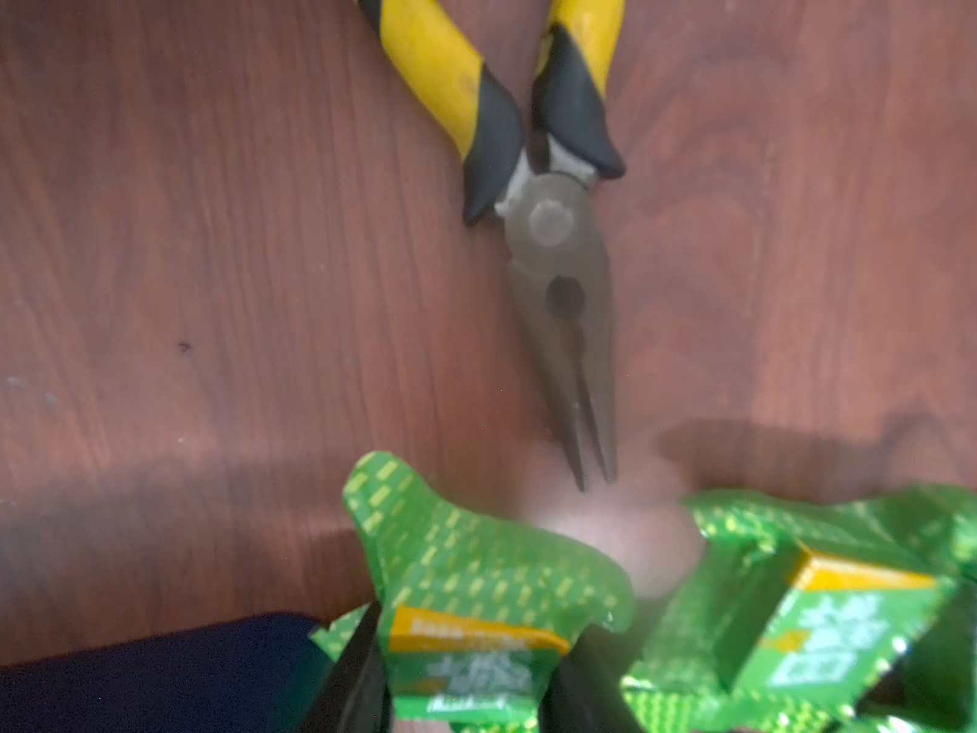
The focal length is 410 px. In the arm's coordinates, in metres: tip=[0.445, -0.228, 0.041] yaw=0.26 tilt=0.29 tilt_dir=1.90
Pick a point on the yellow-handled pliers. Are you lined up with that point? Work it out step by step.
Yellow-handled pliers: at (563, 304)
Going straight down, the gripper lands at: (470, 605)
Gap right in the image ≈ 0.020 m
Gap up in the image ≈ 0.065 m
Image right, in the arm's axes = (cos(yaw), sin(yaw)) = (cos(0.26), sin(0.26)) = (0.966, 0.257)
Image up, in the arm's axes = (-sin(yaw), cos(yaw)) = (-0.257, 0.966)
Move = gap right × image right + gap up × image up = 0.020 × (0.966, 0.257) + 0.065 × (-0.257, 0.966) = (0.003, 0.068) m
New position = tip + move = (0.445, -0.228) + (0.003, 0.068) = (0.448, -0.160) m
Length of the move = √(0.003² + 0.068²) = 0.068 m
Lined up (within 0.02 m)? 0.068 ≥ 0.02, so no
